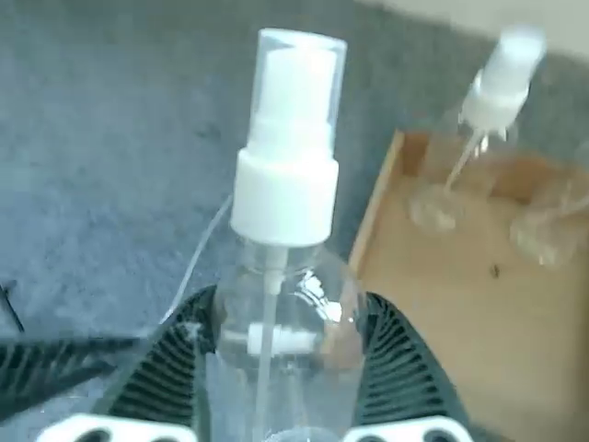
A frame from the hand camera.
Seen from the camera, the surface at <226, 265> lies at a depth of 0.269 m.
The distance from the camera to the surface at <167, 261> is 0.273 m.
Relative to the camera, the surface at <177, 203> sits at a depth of 0.294 m.
